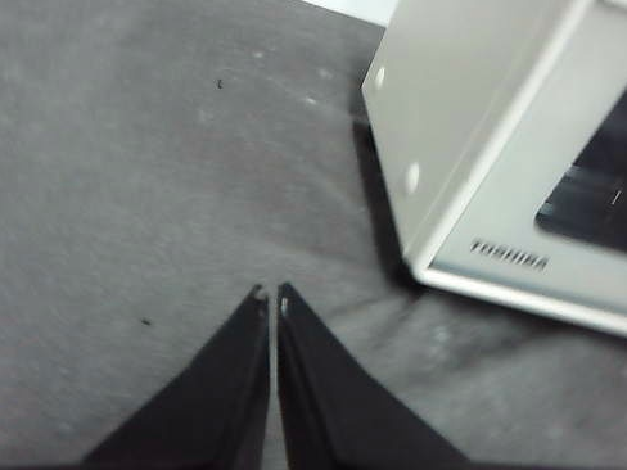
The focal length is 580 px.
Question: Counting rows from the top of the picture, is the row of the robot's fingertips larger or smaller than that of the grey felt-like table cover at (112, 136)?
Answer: larger

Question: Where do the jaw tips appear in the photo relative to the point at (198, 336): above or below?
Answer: above

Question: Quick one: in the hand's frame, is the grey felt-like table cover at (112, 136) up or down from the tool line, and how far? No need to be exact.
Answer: down by 4 cm

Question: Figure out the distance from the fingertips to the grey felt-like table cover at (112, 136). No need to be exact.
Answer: 25 cm

